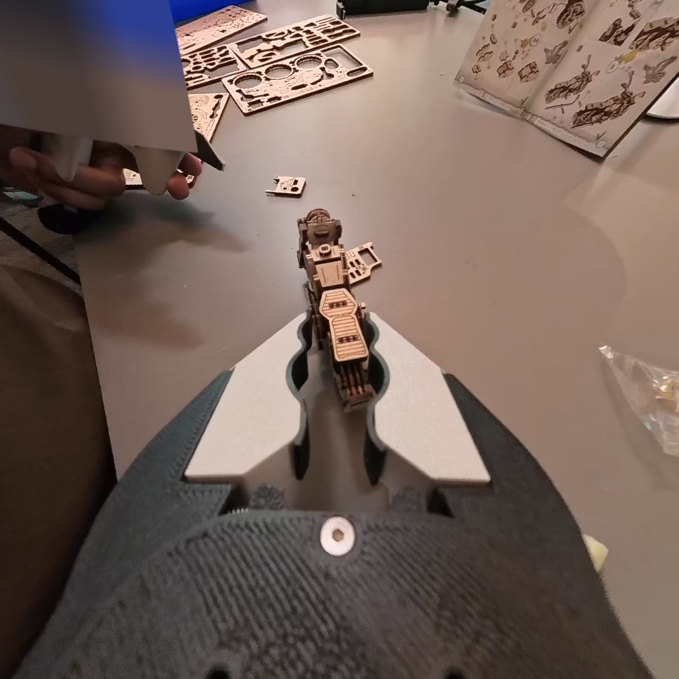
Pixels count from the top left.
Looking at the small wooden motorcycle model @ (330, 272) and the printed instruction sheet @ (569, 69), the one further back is the printed instruction sheet.
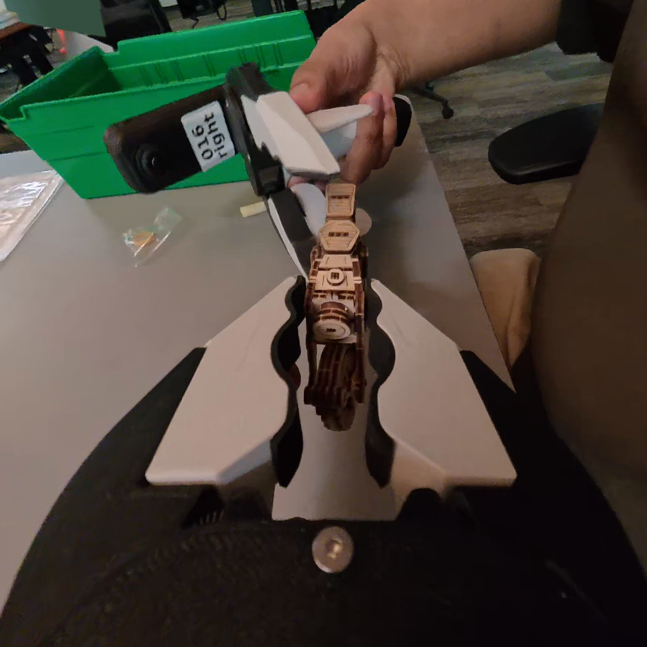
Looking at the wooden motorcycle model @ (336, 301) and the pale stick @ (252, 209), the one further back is the pale stick.
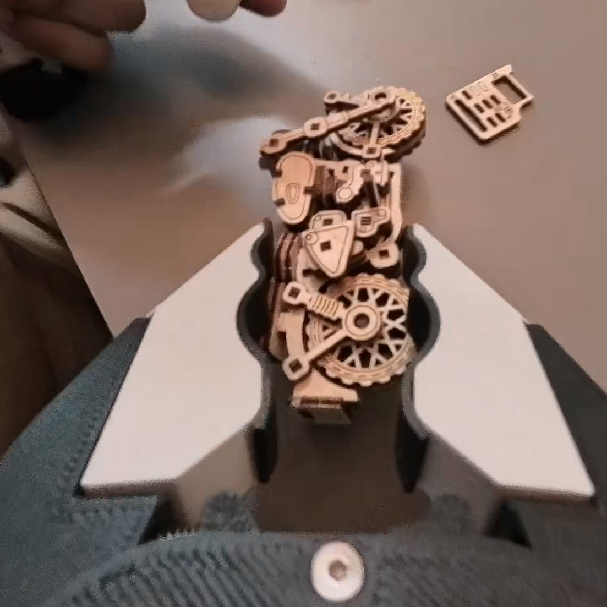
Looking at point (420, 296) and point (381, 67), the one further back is point (381, 67).
